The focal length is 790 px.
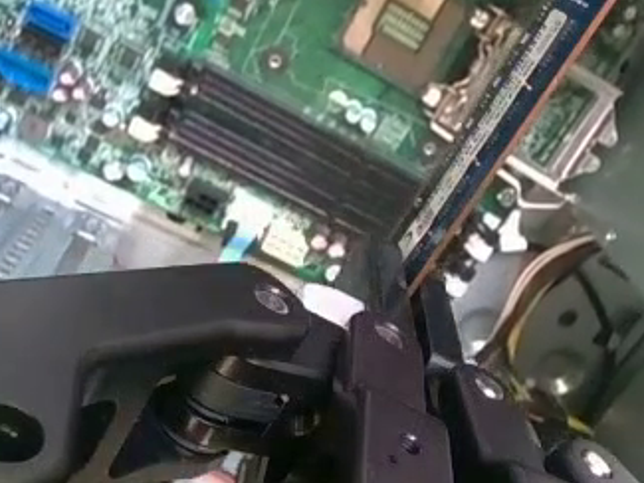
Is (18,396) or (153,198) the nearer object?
(18,396)

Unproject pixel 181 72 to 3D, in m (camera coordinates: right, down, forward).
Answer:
(-0.055, -0.066, 0.317)

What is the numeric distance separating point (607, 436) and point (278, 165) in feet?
0.72

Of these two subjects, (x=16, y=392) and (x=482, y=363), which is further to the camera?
(x=482, y=363)

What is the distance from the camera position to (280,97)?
0.33 meters

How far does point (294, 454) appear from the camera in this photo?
110 millimetres

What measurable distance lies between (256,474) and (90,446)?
28 millimetres

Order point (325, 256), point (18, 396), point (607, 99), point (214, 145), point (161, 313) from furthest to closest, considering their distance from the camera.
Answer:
point (325, 256) → point (214, 145) → point (607, 99) → point (161, 313) → point (18, 396)

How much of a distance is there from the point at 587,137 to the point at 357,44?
0.10 meters

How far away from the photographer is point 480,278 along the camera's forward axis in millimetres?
383

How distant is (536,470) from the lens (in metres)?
0.10

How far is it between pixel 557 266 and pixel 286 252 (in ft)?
0.42

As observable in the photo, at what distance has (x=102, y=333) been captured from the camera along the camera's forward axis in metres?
0.09

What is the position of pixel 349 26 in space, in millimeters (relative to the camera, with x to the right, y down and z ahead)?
(12, -86, 322)

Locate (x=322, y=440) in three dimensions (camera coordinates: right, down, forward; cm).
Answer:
(0.0, 2.6, 10.0)

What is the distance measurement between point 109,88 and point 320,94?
8.6 centimetres

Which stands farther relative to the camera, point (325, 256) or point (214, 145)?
point (325, 256)

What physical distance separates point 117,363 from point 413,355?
0.05 meters

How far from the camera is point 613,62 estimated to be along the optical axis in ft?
1.09

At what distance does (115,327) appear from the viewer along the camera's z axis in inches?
3.48

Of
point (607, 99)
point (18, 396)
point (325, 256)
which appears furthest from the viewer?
point (325, 256)

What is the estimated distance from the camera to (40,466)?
6.6cm

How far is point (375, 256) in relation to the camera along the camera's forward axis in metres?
0.15
